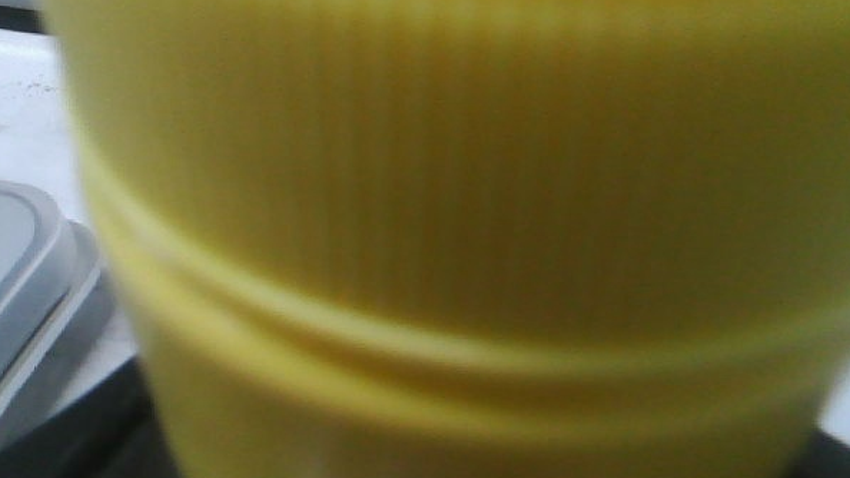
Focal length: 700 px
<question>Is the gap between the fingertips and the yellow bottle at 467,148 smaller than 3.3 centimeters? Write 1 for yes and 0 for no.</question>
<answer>0</answer>
